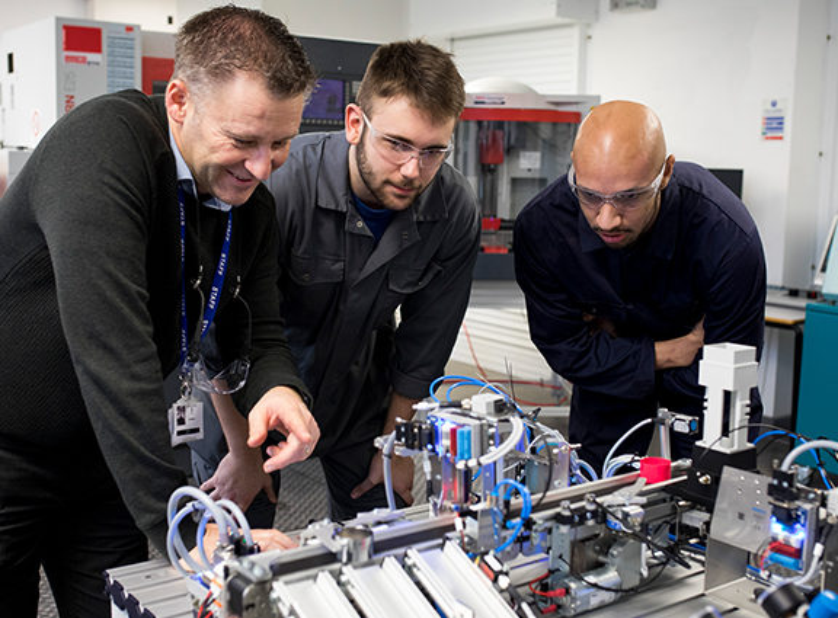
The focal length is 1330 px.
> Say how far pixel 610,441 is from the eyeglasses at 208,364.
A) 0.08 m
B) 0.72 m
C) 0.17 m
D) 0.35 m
B
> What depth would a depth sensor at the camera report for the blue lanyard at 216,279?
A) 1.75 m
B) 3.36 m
A
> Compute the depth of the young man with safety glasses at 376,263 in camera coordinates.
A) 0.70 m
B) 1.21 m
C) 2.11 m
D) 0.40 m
C
